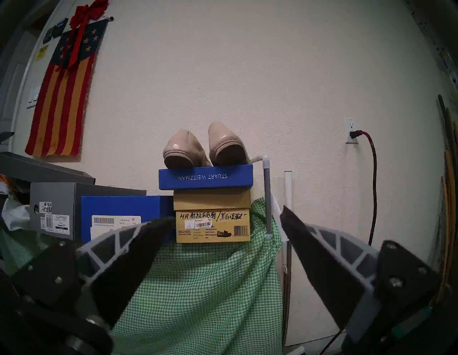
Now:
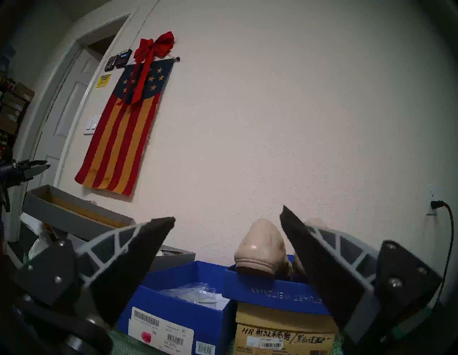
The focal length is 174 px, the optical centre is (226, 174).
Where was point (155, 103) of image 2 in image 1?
[90, 63]
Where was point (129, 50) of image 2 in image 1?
[66, 19]
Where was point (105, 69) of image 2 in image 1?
[43, 42]
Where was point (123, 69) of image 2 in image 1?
[59, 37]
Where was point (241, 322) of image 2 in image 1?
[178, 209]
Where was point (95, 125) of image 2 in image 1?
[36, 96]
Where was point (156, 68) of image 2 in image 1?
[90, 30]
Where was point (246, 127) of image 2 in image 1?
[180, 75]
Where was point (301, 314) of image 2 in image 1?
[219, 194]
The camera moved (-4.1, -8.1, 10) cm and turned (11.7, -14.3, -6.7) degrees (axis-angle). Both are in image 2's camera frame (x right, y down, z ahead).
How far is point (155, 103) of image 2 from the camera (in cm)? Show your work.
Match in image 1: (90, 63)
Lens distortion: too large to triangulate
Depth by eye ≈ 77.3 cm
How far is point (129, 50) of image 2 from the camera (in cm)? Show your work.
Match in image 1: (66, 19)
Lens distortion: too large to triangulate
Depth by eye ≈ 93.4 cm
